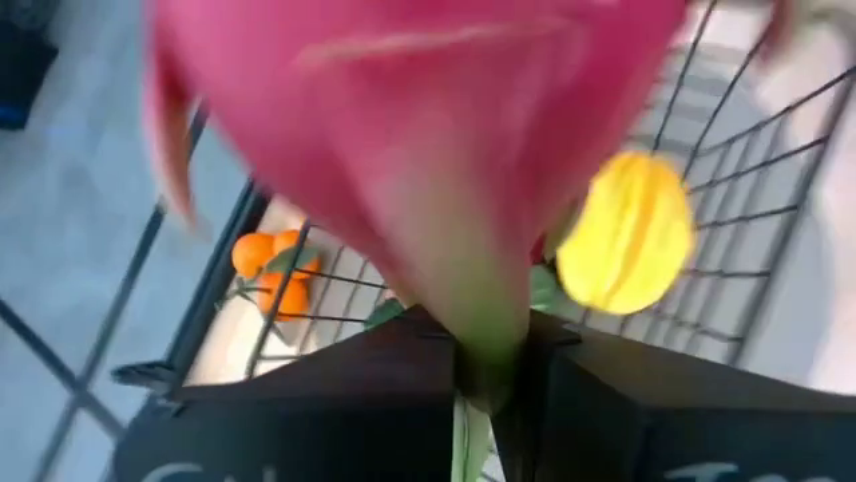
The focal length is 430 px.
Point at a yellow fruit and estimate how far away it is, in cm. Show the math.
Position in the image: (625, 249)
Edge pixels: (595, 308), (668, 163)
Apparent size = √((668 − 595)² + (308 − 163)²) = 162 px
Actual size ≈ 10.0 cm
Depth = focal length × actual size / apparent size = 430 × 10.0 / 162 = 26.5 cm
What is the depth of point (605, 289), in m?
0.270
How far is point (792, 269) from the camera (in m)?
0.286
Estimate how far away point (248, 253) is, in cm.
41.4
